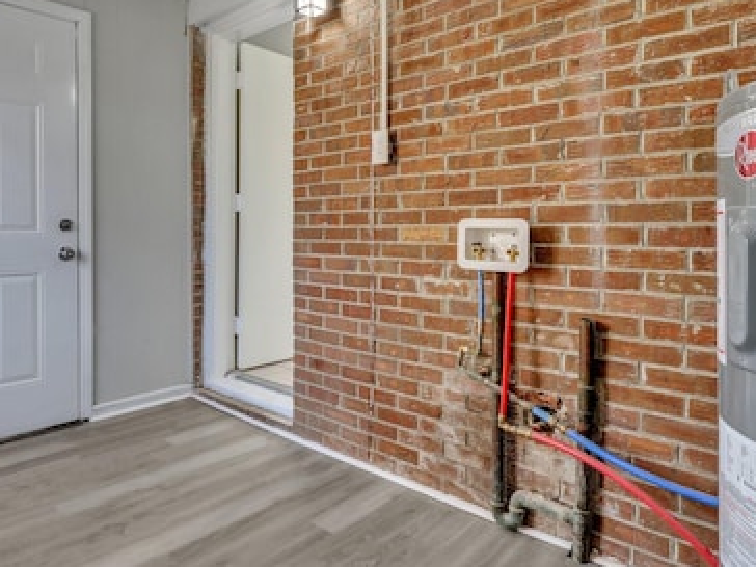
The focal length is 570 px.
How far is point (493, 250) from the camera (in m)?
1.878
